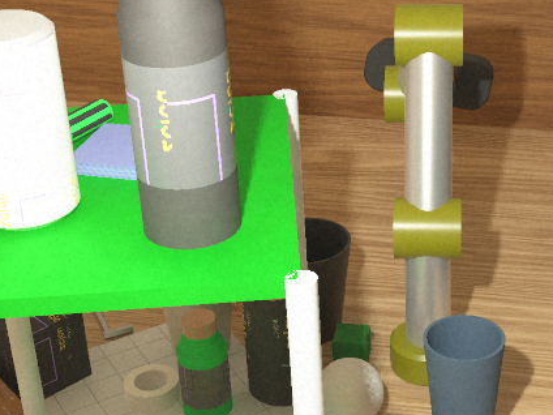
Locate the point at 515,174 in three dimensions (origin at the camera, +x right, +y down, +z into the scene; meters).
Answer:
(0.298, -0.041, 1.494)

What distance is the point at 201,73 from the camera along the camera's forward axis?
67.1cm

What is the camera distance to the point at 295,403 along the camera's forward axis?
718 millimetres

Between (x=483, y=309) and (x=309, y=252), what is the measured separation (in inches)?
7.41

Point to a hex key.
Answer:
[108,330]

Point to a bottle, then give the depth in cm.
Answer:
(204, 368), 107.4 cm

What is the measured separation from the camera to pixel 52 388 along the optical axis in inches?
45.35

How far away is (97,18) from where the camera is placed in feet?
5.588

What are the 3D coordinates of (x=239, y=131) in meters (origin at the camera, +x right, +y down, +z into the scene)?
(-0.026, -0.054, 0.862)

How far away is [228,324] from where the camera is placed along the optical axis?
46.51 inches

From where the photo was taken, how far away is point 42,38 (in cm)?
70.7

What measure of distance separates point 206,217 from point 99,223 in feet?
0.263

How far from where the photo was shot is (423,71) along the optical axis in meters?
1.056

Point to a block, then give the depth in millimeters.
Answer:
(351, 342), 1144 millimeters

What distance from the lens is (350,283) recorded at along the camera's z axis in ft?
4.247
